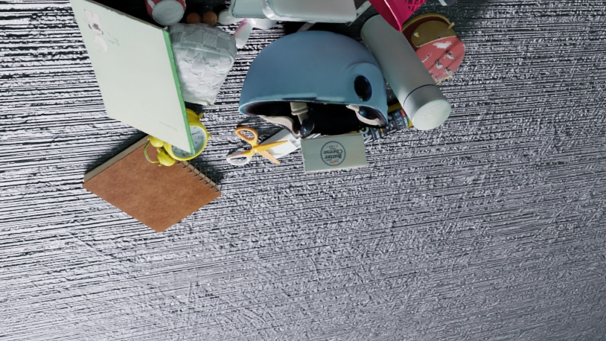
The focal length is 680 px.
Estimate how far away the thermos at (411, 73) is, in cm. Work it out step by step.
Edges: (367, 19), (438, 126)
Actual size parallel to the image plane ≈ 21.1 cm
Size in the image = √((438 - 367)² + (126 - 19)²) = 128 px
Distance from the camera = focal length × actual size / size in the image = 680 × 21.1 / 128 = 112.1 cm
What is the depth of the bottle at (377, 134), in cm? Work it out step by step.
Edges: (364, 142), (405, 112)
Actual size parallel to the image plane ≈ 9.9 cm
Size in the image = √((405 - 364)² + (142 - 112)²) = 51 px
Distance from the camera = focal length × actual size / size in the image = 680 × 9.9 / 51 = 132.0 cm
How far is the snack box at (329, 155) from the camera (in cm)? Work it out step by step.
Edges: (302, 156), (365, 148)
Actual size parallel to the image plane ≈ 11.2 cm
Size in the image = √((365 - 302)² + (156 - 148)²) = 64 px
Distance from the camera = focal length × actual size / size in the image = 680 × 11.2 / 64 = 119.0 cm
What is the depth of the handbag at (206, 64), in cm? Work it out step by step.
Edges: (202, 22), (202, 105)
Actual size parallel to the image plane ≈ 12.5 cm
Size in the image = 105 - 22 = 83 px
Distance from the camera = focal length × actual size / size in the image = 680 × 12.5 / 83 = 102.4 cm
